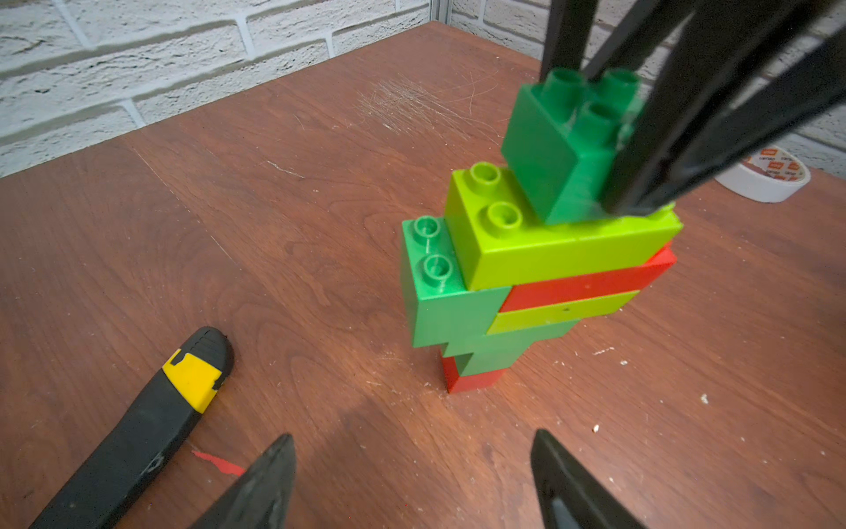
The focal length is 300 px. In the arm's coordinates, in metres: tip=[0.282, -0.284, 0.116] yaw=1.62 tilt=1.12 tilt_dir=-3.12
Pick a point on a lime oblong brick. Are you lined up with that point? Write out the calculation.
Lime oblong brick: pixel (509, 250)
Spot straight below the gripper: (411, 475)
Offset right in the image ≈ 0.023 m
Offset up in the image ≈ 0.032 m
Image right, in the arm's axes = (cos(yaw), sin(yaw)) = (cos(1.62), sin(1.62)) = (-0.049, 0.999)
Image up, in the arm's axes = (-sin(yaw), cos(yaw)) = (-0.999, -0.049)
Move = offset right * image right + offset up * image up = 0.023 * (-0.049, 0.999) + 0.032 * (-0.999, -0.049) = (-0.033, 0.021) m
Target = tip + move = (0.282, -0.284) + (-0.033, 0.021) = (0.249, -0.263) m
Distance to move = sqrt((-0.033)^2 + 0.021^2) = 0.039 m
Lined up (within 0.02 m)? 0.039 >= 0.02, so no
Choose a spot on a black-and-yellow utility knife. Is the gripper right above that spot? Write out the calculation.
Black-and-yellow utility knife: pixel (101, 491)
Spot straight below the gripper: (411, 475)
Offset right in the image ≈ -0.164 m
Offset up in the image ≈ -0.008 m
Image right, in the arm's axes = (cos(yaw), sin(yaw)) = (cos(1.62), sin(1.62)) = (-0.049, 0.999)
Image up, in the arm's axes = (-sin(yaw), cos(yaw)) = (-0.999, -0.049)
Move = offset right * image right + offset up * image up = -0.164 * (-0.049, 0.999) + (-0.008) * (-0.999, -0.049) = (0.016, -0.163) m
Target = tip + move = (0.282, -0.284) + (0.016, -0.163) = (0.298, -0.447) m
Distance to move = sqrt(0.016^2 + (-0.163)^2) = 0.164 m
Lined up (within 0.02 m)? 0.164 >= 0.02, so no
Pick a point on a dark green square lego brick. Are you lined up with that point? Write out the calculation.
Dark green square lego brick: pixel (450, 313)
Spot straight below the gripper: (411, 475)
Offset right in the image ≈ 0.011 m
Offset up in the image ≈ 0.031 m
Image right, in the arm's axes = (cos(yaw), sin(yaw)) = (cos(1.62), sin(1.62)) = (-0.049, 0.999)
Image up, in the arm's axes = (-sin(yaw), cos(yaw)) = (-0.999, -0.049)
Move = offset right * image right + offset up * image up = 0.011 * (-0.049, 0.999) + 0.031 * (-0.999, -0.049) = (-0.032, 0.009) m
Target = tip + move = (0.282, -0.284) + (-0.032, 0.009) = (0.250, -0.275) m
Distance to move = sqrt((-0.032)^2 + 0.009^2) = 0.033 m
Lined up (within 0.02 m)? 0.033 >= 0.02, so no
